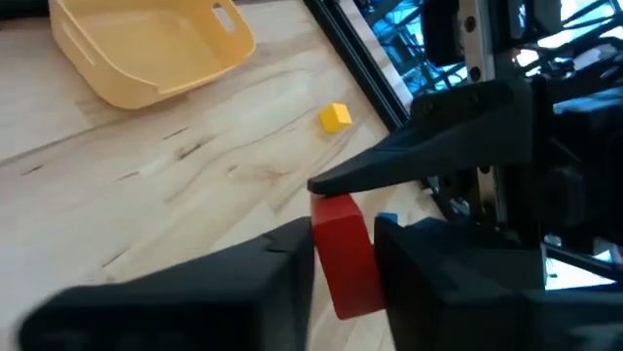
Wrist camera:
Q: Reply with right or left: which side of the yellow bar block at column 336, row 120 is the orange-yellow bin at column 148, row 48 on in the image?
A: left
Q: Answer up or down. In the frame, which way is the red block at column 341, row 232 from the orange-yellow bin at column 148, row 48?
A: down
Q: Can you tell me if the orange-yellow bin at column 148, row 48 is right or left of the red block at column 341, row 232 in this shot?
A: left
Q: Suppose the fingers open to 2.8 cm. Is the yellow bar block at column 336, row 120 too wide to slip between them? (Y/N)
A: Y
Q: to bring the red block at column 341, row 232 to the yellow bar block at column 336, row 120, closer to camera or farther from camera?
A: farther
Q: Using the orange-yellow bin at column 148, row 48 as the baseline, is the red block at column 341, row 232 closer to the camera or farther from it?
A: closer
